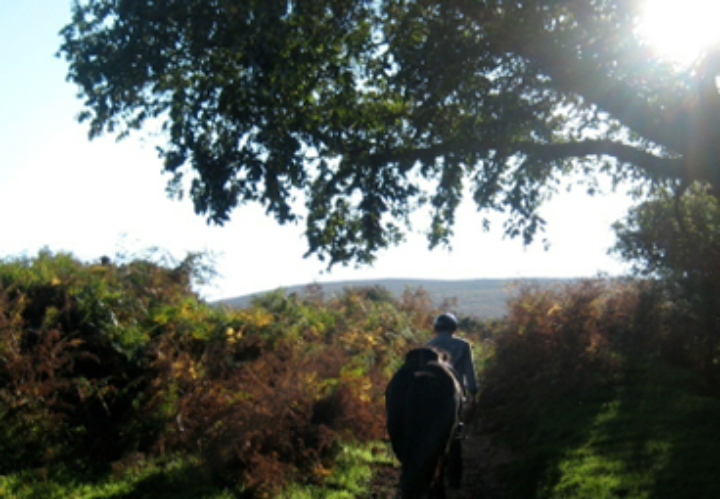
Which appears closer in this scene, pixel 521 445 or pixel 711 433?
pixel 711 433

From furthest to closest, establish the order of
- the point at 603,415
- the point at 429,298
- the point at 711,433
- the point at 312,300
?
the point at 429,298, the point at 312,300, the point at 603,415, the point at 711,433

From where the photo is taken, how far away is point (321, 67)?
37.5 feet

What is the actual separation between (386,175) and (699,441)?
5834mm

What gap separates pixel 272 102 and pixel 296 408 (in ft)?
16.7

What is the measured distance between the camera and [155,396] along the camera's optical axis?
11414mm

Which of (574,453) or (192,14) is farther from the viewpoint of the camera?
(574,453)

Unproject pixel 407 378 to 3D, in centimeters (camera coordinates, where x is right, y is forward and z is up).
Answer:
(56, 958, -151)

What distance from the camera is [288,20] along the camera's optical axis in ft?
33.3

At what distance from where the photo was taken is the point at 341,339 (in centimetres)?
1973

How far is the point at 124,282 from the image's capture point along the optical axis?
50.1 ft

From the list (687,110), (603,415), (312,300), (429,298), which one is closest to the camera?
(687,110)

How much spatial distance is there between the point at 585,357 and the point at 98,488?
12.0 metres

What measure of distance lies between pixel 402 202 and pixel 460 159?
116cm

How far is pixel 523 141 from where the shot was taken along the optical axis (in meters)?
10.1

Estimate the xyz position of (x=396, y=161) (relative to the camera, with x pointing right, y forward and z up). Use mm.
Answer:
(471, 10619, 1117)

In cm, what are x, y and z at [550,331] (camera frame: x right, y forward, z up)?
(484, 2056, -208)

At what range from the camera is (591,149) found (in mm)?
10434

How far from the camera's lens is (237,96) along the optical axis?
413 inches

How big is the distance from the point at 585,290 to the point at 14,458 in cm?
1605

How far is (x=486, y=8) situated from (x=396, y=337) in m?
13.8

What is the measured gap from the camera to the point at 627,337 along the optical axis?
19.4m
